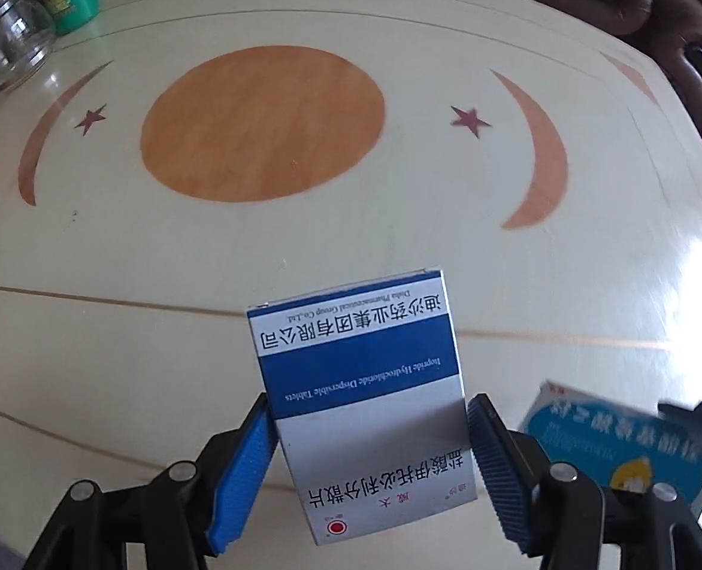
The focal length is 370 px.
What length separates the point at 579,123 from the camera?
309 millimetres

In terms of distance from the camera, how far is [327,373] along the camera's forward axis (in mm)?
106

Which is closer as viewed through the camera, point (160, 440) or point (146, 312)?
point (160, 440)

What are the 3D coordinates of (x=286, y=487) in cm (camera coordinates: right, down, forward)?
(-3.8, 11.4, 18.5)

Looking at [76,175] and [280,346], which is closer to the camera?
[280,346]

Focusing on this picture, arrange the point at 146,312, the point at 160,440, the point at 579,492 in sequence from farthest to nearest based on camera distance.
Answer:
the point at 146,312
the point at 160,440
the point at 579,492

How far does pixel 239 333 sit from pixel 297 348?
120 mm

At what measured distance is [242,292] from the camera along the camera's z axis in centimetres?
22.3

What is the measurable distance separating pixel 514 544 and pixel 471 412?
0.157 metres

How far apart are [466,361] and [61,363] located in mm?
278

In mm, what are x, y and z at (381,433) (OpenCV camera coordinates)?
(9, 46, 107)

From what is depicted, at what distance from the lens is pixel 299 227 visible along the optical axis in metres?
0.240

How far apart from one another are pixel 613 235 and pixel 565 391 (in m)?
0.183

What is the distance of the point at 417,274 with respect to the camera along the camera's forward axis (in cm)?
11.1

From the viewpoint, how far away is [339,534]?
10.5 centimetres

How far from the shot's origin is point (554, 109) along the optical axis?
311mm

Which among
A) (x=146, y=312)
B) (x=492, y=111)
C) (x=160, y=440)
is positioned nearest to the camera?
(x=160, y=440)

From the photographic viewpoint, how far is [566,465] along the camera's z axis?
0.227 feet

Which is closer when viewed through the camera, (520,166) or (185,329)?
(185,329)

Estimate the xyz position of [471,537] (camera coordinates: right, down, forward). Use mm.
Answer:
(72, 155, 178)

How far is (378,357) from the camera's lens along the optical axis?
0.108 meters

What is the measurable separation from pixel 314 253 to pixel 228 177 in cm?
9.0
